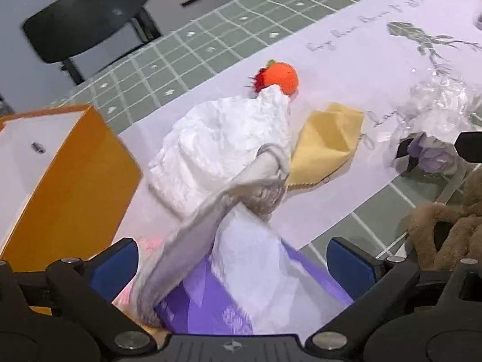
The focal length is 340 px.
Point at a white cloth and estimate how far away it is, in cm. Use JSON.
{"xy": [219, 136], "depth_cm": 36.3}
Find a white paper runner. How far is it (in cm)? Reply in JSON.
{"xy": [346, 59], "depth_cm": 42.0}
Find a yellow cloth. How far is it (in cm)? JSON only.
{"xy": [329, 136], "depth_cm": 31.7}
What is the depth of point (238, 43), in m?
0.525
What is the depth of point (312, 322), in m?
0.159
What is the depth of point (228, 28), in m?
0.571
